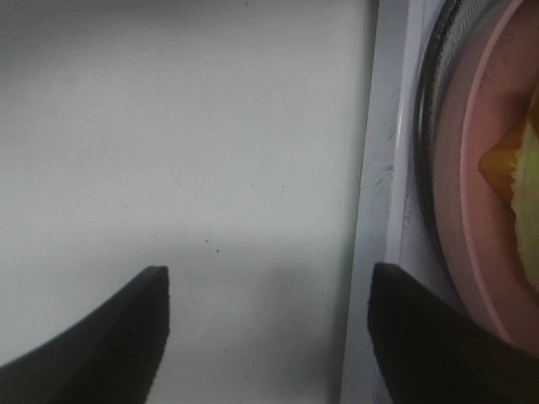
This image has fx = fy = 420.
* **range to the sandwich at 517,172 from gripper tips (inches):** 5
